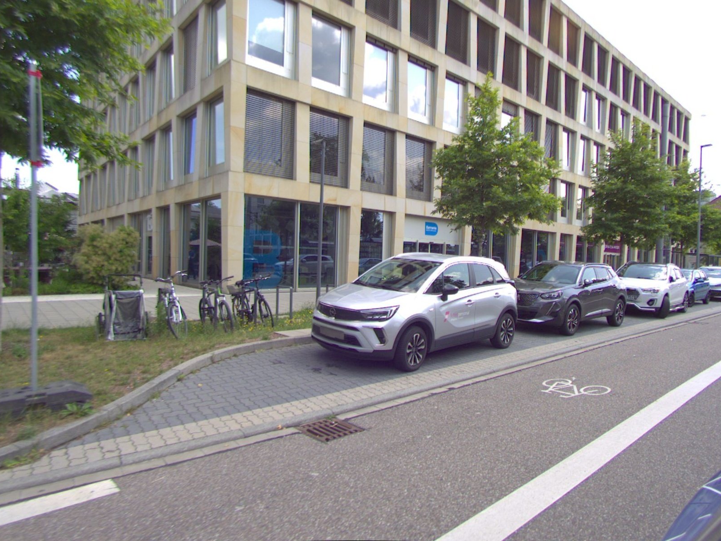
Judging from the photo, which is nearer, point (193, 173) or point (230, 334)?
point (230, 334)

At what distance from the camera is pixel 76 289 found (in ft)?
48.2

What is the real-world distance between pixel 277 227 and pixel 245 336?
1696 cm

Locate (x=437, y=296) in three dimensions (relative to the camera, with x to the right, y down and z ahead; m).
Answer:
(1.13, 0.37, 6.64)

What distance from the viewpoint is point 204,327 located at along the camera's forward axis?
28.6 ft

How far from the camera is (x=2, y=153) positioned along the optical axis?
6753 millimetres

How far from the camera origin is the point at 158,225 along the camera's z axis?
21.9 m

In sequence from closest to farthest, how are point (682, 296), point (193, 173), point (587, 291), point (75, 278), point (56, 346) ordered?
point (56, 346) → point (587, 291) → point (682, 296) → point (75, 278) → point (193, 173)

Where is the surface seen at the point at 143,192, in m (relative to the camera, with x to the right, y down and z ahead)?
(-11.71, -4.03, 23.96)

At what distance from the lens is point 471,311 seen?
7.17 meters

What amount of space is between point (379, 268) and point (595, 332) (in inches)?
230

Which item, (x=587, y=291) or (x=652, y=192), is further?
(x=652, y=192)

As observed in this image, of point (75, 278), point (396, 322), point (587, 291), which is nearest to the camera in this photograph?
point (396, 322)

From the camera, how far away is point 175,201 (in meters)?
19.5

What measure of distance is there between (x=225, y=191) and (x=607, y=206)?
19037 mm

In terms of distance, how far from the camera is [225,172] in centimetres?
1563

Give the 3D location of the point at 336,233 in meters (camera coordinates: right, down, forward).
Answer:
(-1.02, -1.53, 19.04)

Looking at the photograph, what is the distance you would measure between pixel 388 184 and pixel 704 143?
21049 millimetres

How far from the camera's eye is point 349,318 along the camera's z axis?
6181mm

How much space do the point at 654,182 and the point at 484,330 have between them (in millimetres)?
19859

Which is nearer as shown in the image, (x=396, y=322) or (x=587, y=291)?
(x=396, y=322)

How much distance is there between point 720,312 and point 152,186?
79.5 ft

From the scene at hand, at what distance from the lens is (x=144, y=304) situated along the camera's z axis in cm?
815
